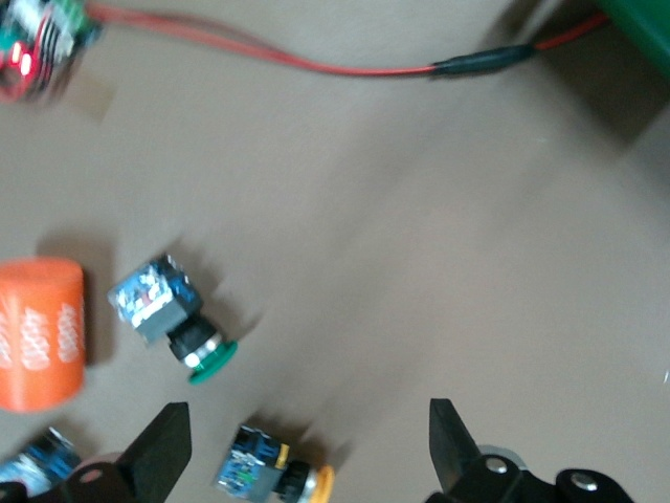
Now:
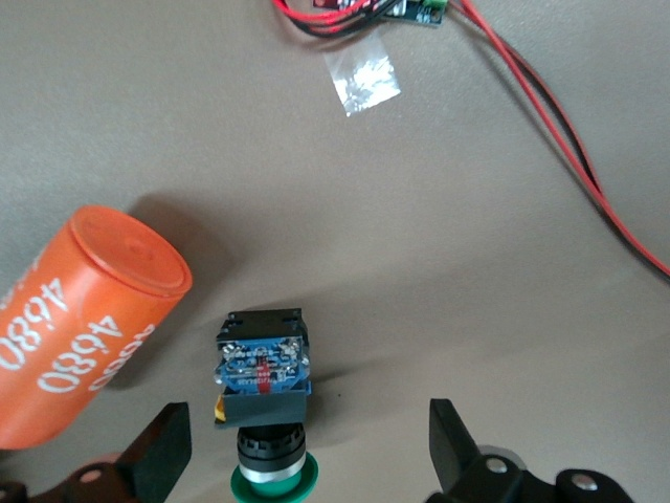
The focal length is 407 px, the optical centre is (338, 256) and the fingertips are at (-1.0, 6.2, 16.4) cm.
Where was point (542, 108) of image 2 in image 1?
[198, 33]
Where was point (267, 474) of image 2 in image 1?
[194, 355]
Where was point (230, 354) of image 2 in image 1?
[119, 299]
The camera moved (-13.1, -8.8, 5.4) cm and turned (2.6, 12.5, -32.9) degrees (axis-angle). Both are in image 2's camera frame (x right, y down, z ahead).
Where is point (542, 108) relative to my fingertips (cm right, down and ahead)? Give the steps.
Same point in image 1: (198, 33)
Lens distortion: small
Corrected for the turn = (198, 33) rotated by (-2.6, -12.5, 32.9) degrees = (251, -24)
Parallax in x = 251 - 542 = -291 px
Pixels from centre = 251 - 338 = -87 px
Depth = (focal length · move right - pixels from centre · move ahead) / parallax = (407 · (-13.1) - (-87) · 5.4) / (-291) = (-5331.7 - (-469.8)) / (-291) = -4861.9 / (-291) = 16.7 cm
Right of the camera = (x - centre x) · depth / focal length = (542 - 338) · 16.7 / 407 = 8.4 cm
Down from the camera = (y - centre y) · depth / focal length = (108 - 256) · 16.7 / 407 = -6.1 cm
From the fingertips = (right, down, depth) - fingertips = (8.4, -6.1, 16.7) - (-1.0, 6.2, 16.4) = (9.4, -12.3, 0.3) cm
Would closing now pinch that exact spot? no
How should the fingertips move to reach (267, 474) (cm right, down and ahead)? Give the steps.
Same point in image 1: (194, 355)
Lens distortion: small
Corrected for the turn = (194, 355) rotated by (-2.6, -12.5, 32.9) degrees = (45, 253)
Parallax in x = 45 - 267 = -222 px
Pixels from centre = 45 - 338 = -293 px
Depth = (focal length · move right - pixels from centre · move ahead) / parallax = (407 · (-13.1) - (-293) · 5.4) / (-222) = (-5331.7 - (-1582.2)) / (-222) = -3749.5 / (-222) = 16.9 cm
Right of the camera = (x - centre x) · depth / focal length = (267 - 338) · 16.9 / 407 = -2.9 cm
Down from the camera = (y - centre y) · depth / focal length = (474 - 256) · 16.9 / 407 = 9.1 cm
From the fingertips = (right, down, depth) - fingertips = (-2.9, 9.1, 16.9) - (-1.0, 6.2, 16.4) = (-1.9, 2.9, 0.5) cm
Would closing now pinch that exact spot? no
